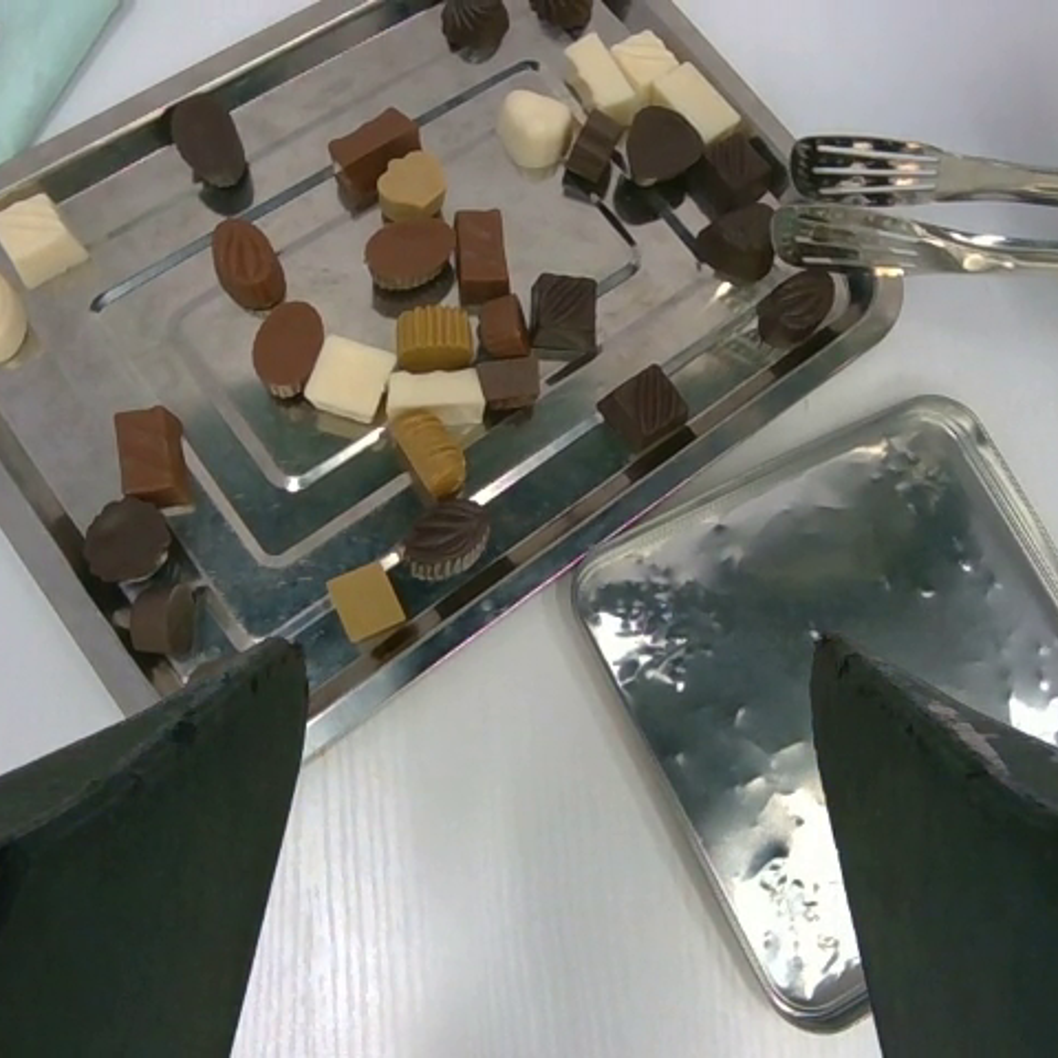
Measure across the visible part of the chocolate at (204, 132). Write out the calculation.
Actual size: about 3.9 cm
Edges: (188, 100), (230, 185)
Size in pixels = sqrt((230 - 188)^2 + (185 - 100)^2) = 95 px
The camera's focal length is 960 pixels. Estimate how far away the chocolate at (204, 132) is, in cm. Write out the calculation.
Depth = focal length * actual size / size in pixels = 960 * 3.9 / 95 = 39.4 cm
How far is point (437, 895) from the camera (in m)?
0.325
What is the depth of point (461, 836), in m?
0.331
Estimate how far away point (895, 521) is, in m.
0.377
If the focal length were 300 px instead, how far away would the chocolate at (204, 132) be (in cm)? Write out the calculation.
Depth = focal length * actual size / size in pixels = 300 * 3.9 / 95 = 12.3 cm
